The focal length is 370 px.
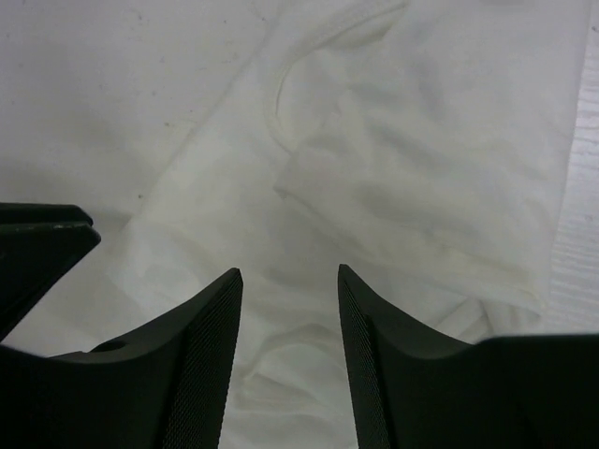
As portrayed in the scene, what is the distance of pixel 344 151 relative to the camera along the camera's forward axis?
17.7 centimetres

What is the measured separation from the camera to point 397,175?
169 mm

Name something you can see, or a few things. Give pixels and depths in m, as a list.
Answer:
- undershirt (430,168): 0.163 m

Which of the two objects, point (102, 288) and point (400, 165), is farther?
point (102, 288)

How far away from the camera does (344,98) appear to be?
17.4 cm

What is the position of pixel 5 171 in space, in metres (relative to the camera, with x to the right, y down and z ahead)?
(-0.228, -0.043, 0.281)

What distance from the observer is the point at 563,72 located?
0.140 m

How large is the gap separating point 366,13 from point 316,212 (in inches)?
3.72

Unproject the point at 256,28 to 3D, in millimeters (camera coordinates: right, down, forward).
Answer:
(-23, -102, 187)

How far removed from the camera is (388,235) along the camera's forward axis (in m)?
0.174

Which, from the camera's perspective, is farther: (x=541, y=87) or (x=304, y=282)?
(x=304, y=282)

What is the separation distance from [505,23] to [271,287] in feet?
0.526

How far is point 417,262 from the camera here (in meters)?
0.170

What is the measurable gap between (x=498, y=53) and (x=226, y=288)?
14.1cm

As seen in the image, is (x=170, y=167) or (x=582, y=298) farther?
(x=170, y=167)

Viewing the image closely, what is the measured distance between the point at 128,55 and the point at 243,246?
137 millimetres

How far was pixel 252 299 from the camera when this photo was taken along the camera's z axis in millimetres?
206

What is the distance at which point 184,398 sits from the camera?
8.0cm
